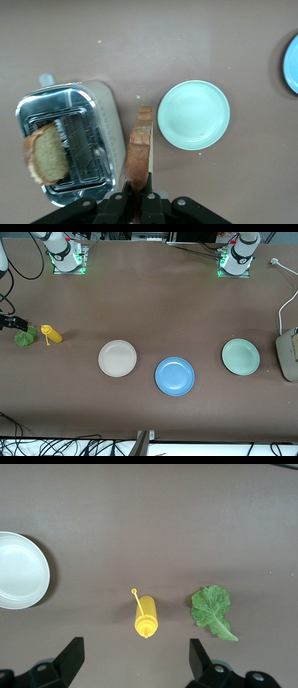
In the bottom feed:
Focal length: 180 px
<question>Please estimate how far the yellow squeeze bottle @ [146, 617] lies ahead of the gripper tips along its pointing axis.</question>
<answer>20.1 cm ahead.</answer>
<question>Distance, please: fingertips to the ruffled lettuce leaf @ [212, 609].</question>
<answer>Distance is 37.5 cm.</answer>
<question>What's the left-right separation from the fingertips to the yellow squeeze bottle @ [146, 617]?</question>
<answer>For the yellow squeeze bottle @ [146, 617]: 0.4 cm right.</answer>
